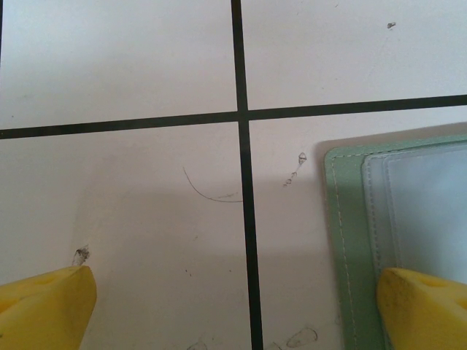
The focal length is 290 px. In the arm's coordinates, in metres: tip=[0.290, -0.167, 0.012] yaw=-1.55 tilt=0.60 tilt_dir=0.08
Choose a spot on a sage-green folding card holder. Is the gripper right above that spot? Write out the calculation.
Sage-green folding card holder: at (351, 235)
Where the gripper would land: (237, 277)
Offset right in the image ~ 0.039 m
Offset up in the image ~ 0.015 m
Image right, in the arm's axes = (cos(yaw), sin(yaw)) = (cos(-1.55), sin(-1.55)) = (0.021, -1.000)
Image up, in the arm's axes = (-sin(yaw), cos(yaw)) = (1.000, 0.021)
Move = offset right * image right + offset up * image up = 0.039 * (0.021, -1.000) + 0.015 * (1.000, 0.021) = (0.016, -0.039) m
Target = tip + move = (0.290, -0.167) + (0.016, -0.039) = (0.306, -0.206) m
Length of the move = sqrt(0.016**2 + (-0.039)**2) = 0.042 m
Lined up (within 0.02 m)? 0.042 >= 0.02, so no
